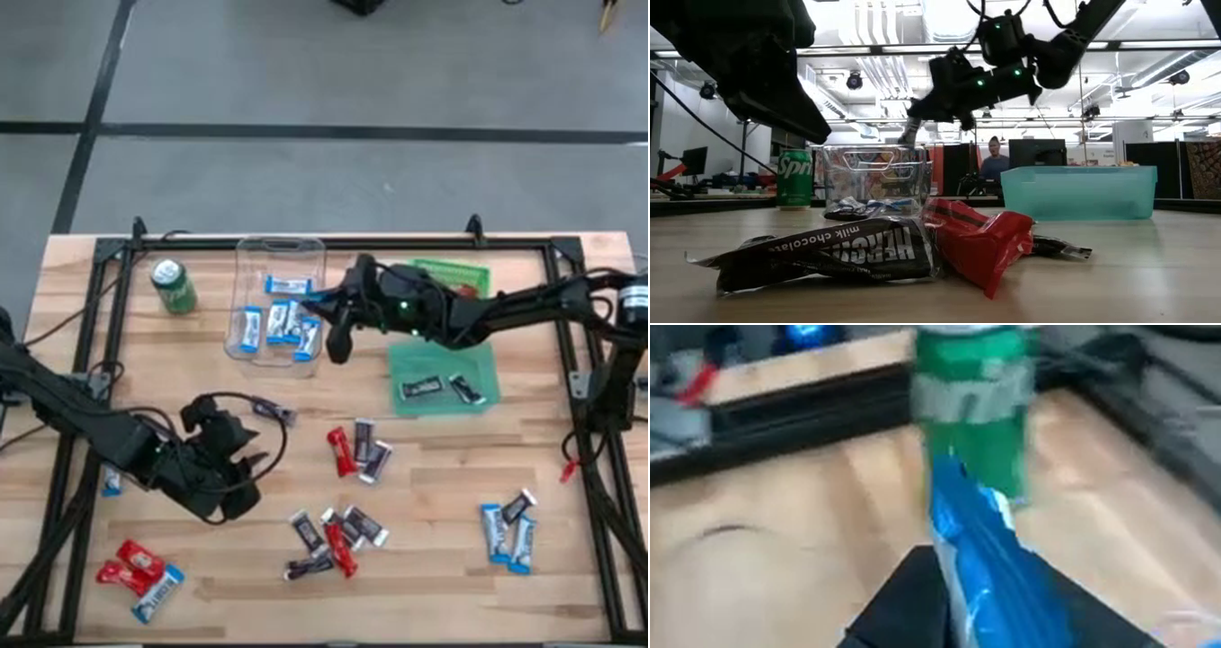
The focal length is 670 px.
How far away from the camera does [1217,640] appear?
1.019 ft

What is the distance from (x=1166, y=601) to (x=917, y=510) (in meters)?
0.16

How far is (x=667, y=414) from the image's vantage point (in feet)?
1.56

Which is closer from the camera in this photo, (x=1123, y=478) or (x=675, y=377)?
(x=1123, y=478)

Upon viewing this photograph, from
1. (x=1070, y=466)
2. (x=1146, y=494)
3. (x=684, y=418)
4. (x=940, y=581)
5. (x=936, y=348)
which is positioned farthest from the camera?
(x=684, y=418)

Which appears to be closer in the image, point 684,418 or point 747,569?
point 747,569

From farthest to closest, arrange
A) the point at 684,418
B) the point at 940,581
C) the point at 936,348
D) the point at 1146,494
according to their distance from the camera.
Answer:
1. the point at 684,418
2. the point at 1146,494
3. the point at 936,348
4. the point at 940,581

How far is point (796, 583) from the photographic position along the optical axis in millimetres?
371

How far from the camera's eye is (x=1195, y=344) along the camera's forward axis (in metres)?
2.39

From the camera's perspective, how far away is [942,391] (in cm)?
34.9

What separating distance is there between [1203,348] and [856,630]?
2519 millimetres

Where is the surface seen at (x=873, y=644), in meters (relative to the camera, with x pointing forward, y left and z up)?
(0.073, 0.007, -0.017)

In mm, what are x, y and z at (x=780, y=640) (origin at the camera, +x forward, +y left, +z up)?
(337, 78, -78)

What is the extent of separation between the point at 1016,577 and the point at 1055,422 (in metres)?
0.42

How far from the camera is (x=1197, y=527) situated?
378mm

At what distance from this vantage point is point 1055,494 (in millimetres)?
417

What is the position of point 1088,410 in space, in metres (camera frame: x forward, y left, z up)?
(0.500, -0.114, 0.057)

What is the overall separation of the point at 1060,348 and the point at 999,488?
0.19m

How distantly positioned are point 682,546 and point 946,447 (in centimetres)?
17.7

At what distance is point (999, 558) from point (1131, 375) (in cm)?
43.8

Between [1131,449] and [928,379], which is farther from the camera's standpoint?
[1131,449]

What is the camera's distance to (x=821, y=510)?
426 mm

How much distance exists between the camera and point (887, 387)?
1.728 feet
